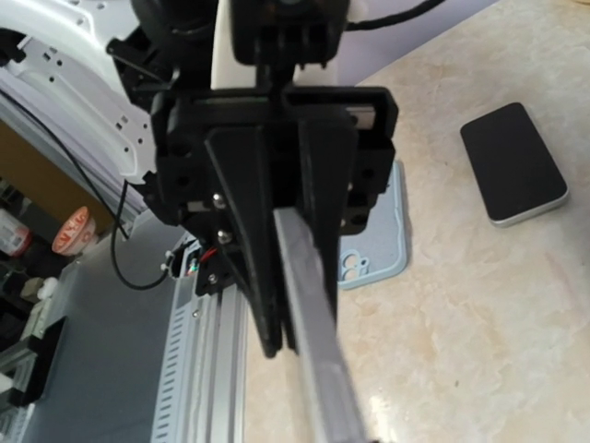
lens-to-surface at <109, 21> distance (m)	0.290
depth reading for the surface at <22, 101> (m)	0.717
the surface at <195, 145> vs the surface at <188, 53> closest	surface at <195, 145>
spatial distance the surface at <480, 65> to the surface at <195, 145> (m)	0.469
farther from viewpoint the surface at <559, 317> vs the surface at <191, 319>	surface at <191, 319>
